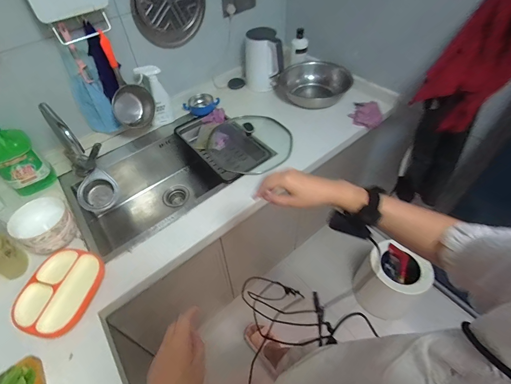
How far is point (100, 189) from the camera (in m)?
1.000
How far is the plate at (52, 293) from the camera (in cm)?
71.6
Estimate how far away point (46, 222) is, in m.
0.736
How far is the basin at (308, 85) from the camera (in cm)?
119.5
